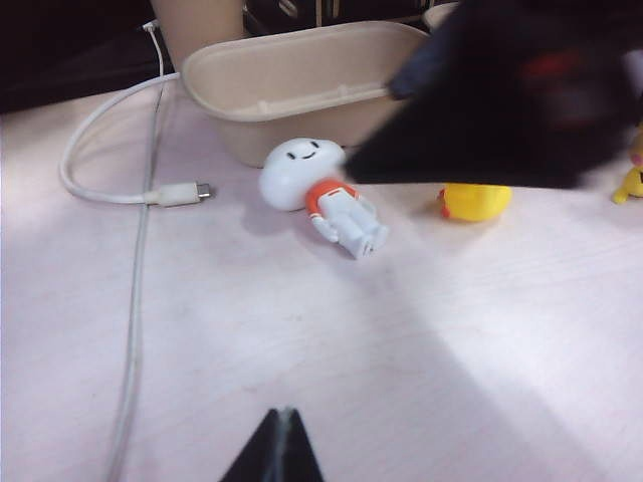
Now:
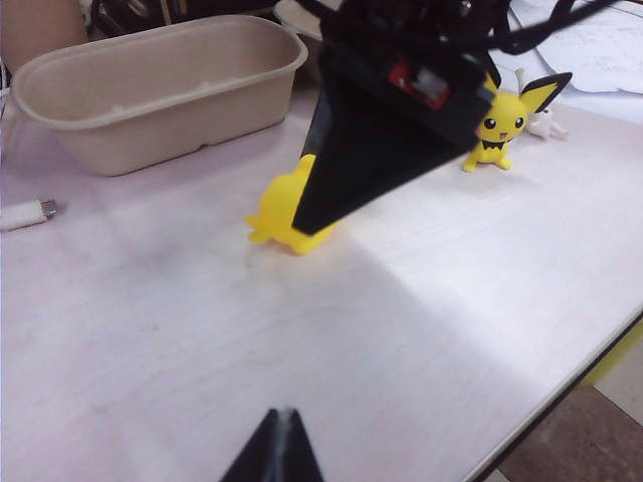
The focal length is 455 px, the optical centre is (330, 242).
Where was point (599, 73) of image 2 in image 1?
out of view
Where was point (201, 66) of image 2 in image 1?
[342, 69]
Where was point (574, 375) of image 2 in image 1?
out of view
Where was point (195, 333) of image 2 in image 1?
[336, 330]
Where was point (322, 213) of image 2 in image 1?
moved
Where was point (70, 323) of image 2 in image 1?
[222, 302]
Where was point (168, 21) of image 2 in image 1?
[319, 23]
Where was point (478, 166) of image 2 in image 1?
[631, 199]
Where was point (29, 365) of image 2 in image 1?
[186, 335]
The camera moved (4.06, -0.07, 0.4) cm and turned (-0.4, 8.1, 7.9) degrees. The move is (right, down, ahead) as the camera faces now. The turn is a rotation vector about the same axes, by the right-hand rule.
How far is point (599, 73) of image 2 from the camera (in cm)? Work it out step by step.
In image 1: out of view, so can't triangulate
Depth ≈ 40.0 cm
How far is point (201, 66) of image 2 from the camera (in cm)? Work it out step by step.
In image 1: (342, 69)
Lens distortion: small
With the camera's turn undone = (342, 69) rotated by (0.4, -8.1, -7.9) degrees = (253, 68)
Parallax in x = 253 − 201 = 52 px
Pixels from centre = 253 − 330 = -77 px
Depth = (focal length × move right − pixels from centre × move ahead) / parallax = (455 × 4.06 − (-77) × 0.4) / 52 = (1847.3 − (-30.8)) / 52 = 1878.1 / 52 = 36.1 cm
